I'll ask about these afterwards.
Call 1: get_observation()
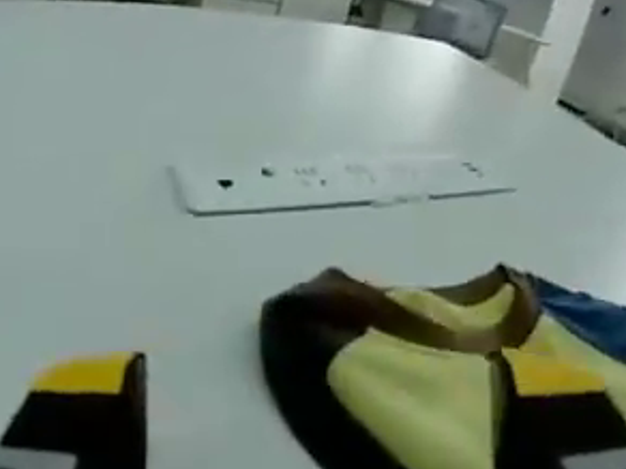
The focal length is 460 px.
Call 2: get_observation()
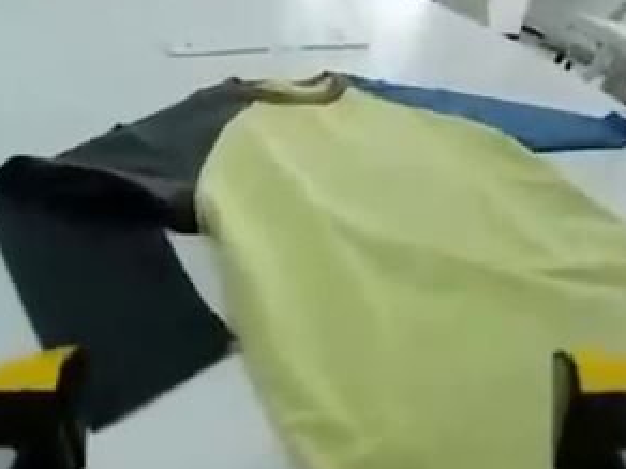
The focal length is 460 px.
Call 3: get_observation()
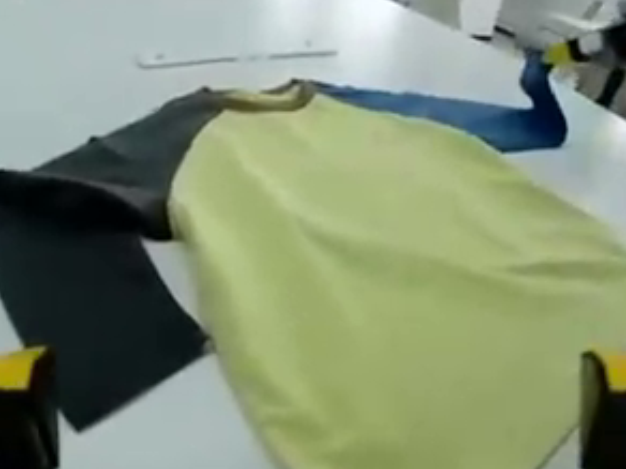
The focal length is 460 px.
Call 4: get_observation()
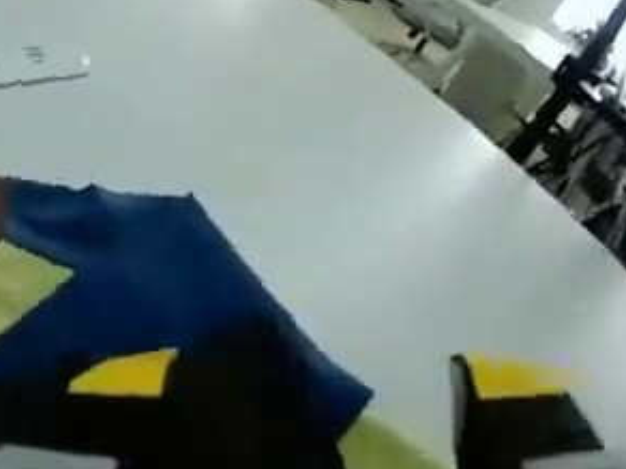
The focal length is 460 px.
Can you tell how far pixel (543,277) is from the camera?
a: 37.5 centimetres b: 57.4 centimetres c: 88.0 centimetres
a
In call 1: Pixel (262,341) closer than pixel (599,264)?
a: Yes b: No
a
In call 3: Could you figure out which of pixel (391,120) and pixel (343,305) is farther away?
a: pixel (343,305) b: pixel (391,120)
b
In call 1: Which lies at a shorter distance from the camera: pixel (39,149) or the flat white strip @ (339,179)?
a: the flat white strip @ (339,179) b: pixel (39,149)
b
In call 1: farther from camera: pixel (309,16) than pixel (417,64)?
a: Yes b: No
a
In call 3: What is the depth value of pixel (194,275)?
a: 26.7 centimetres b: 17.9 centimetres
a
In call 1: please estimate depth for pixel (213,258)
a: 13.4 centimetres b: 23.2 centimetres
b
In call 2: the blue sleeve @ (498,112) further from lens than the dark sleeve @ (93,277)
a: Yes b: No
a
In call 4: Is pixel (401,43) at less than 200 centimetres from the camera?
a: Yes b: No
b
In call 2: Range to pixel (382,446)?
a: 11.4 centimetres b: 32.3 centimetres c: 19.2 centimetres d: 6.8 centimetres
c
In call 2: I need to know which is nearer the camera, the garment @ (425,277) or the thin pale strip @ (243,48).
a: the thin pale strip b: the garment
b
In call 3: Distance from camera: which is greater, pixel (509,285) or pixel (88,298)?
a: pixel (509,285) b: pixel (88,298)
a
